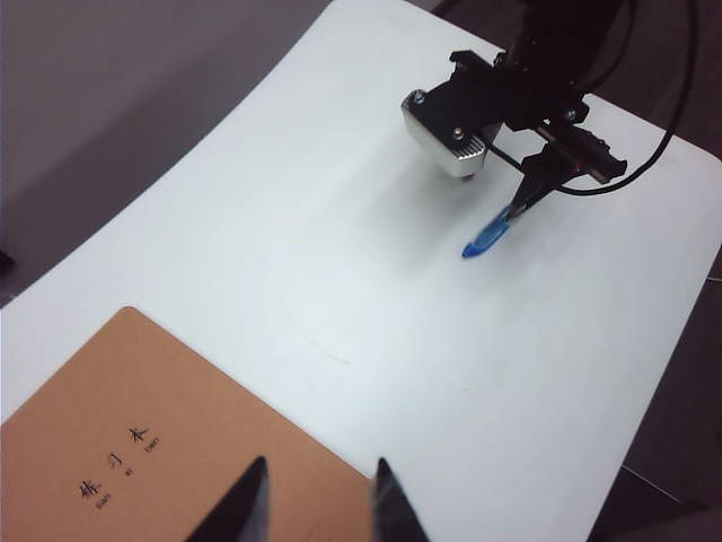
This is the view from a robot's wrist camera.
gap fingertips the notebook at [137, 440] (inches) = 12.3
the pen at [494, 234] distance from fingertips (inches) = 14.6
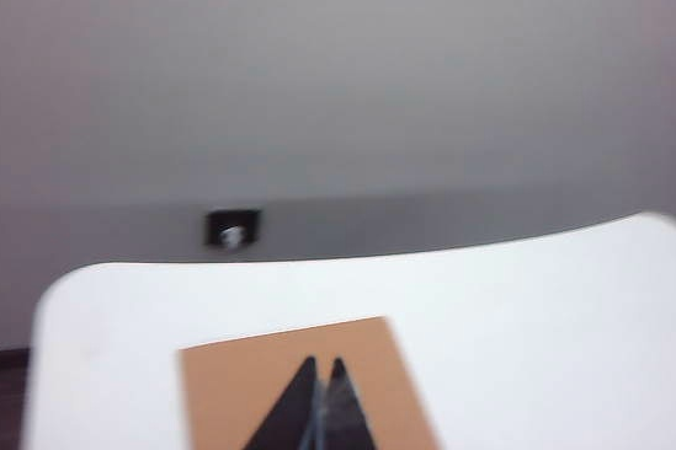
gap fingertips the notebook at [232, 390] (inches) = 14.9
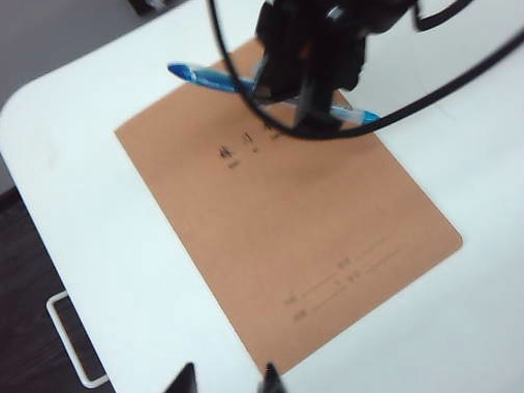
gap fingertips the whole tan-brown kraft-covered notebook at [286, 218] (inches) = 11.1
